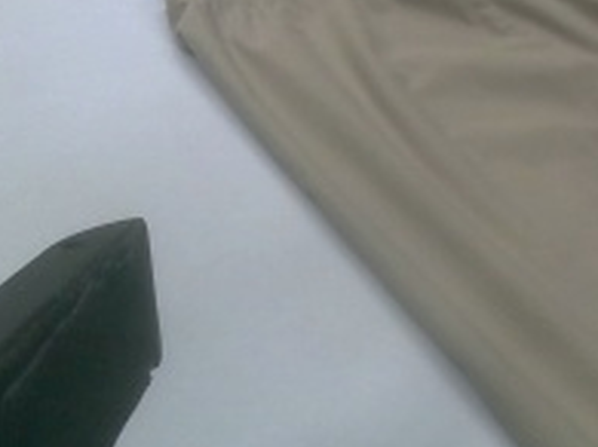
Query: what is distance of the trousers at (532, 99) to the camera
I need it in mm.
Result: It's 271 mm away.
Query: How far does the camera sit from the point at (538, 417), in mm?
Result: It's about 172 mm away.
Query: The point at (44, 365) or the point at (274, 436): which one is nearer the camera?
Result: Looks like the point at (44, 365).
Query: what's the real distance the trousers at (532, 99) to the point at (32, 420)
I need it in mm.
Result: They're about 247 mm apart.
